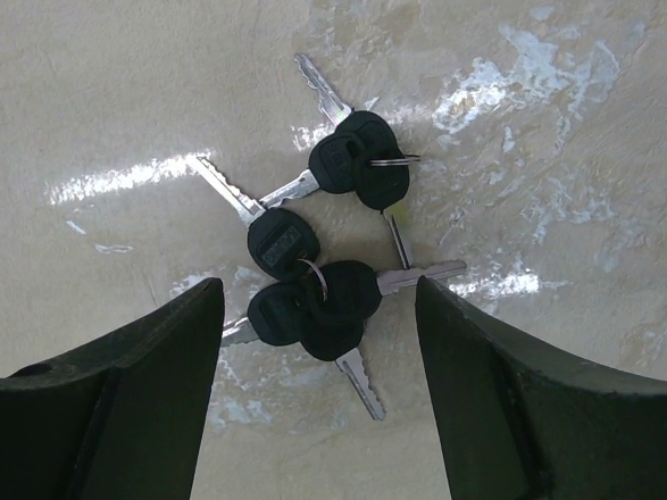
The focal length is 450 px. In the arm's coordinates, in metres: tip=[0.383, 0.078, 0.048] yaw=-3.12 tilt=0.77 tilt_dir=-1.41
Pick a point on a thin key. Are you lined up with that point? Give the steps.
Thin key: at (332, 107)
Spot straight below the gripper: (328, 272)
Error right in the image: about 0.000 m
Error up in the image: about 0.064 m
Image right, in the arm's axes = (cos(yaw), sin(yaw)) = (cos(-3.12), sin(-3.12)) = (-1.000, -0.022)
Image up, in the arm's axes = (-sin(yaw), cos(yaw)) = (0.022, -1.000)
Move = error right * image right + error up * image up = 0.000 * (-1.000, -0.022) + 0.064 * (0.022, -1.000) = (0.001, -0.064) m
Target = tip + move = (0.383, 0.078) + (0.001, -0.064) = (0.384, 0.014) m
Distance to move = sqrt(0.001^2 + (-0.064)^2) = 0.064 m
Lined up (within 0.02 m)? 0.064 >= 0.02, so no
